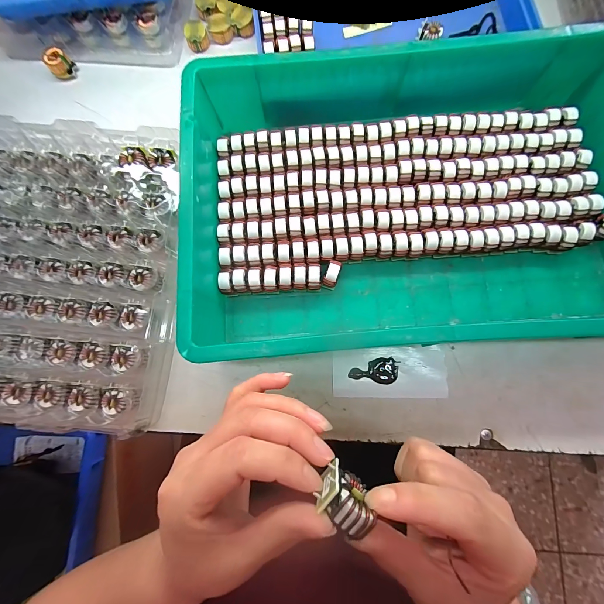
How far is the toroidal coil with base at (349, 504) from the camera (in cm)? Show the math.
Endpoints: (321, 474), (374, 526)
Physical size ≈ 3.3 cm
Size in the image = sqrt((374 - 321)^2 + (526 - 474)^2) = 74 px
Focal length ≈ 290 px
Depth = focal length * physical size / size in the image = 290 * 3.3 / 74 = 12.9 cm
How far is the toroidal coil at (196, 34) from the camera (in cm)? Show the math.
Endpoints: (190, 19), (202, 53)
Physical size ≈ 4.5 cm
Size in the image = sqrt((202 - 190)^2 + (53 - 19)^2) = 36 px
Depth = focal length * physical size / size in the image = 290 * 4.5 / 36 = 36.2 cm
